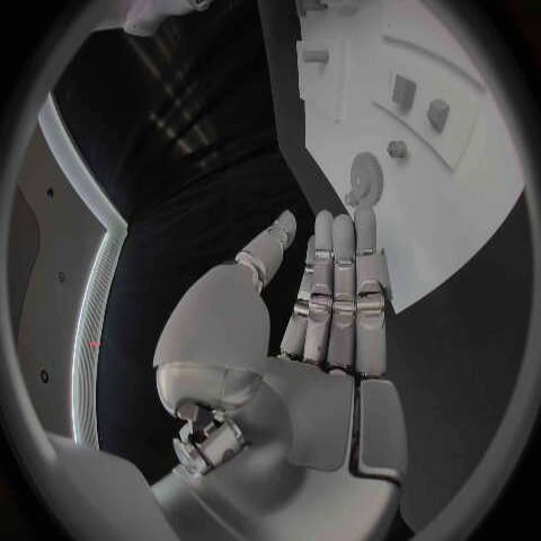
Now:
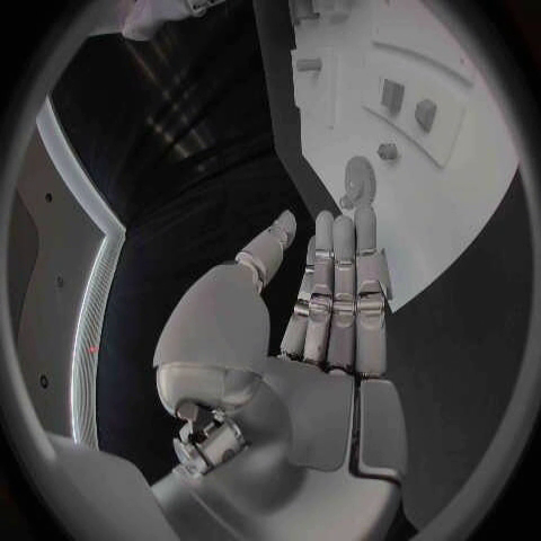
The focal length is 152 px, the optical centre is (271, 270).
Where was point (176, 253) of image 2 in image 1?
[177, 249]
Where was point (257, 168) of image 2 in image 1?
[259, 165]
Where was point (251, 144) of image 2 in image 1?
[254, 141]
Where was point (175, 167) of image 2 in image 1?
[176, 163]
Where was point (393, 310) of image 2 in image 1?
[397, 311]
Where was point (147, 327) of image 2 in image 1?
[147, 324]
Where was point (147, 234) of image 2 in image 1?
[148, 231]
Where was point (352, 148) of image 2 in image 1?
[359, 144]
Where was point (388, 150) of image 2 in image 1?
[397, 148]
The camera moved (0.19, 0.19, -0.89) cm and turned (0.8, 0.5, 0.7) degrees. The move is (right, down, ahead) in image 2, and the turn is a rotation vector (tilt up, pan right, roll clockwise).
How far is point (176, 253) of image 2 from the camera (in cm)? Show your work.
Same point in image 1: (177, 249)
Lens distortion: too large to triangulate
Estimated depth ≈ 102.7 cm
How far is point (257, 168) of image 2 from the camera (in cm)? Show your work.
Same point in image 1: (259, 165)
Lens distortion: too large to triangulate
Estimated depth ≈ 127.7 cm
